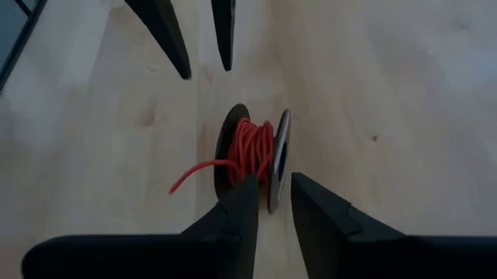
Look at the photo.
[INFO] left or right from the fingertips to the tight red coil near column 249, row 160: Left
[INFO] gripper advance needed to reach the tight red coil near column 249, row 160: 45 mm
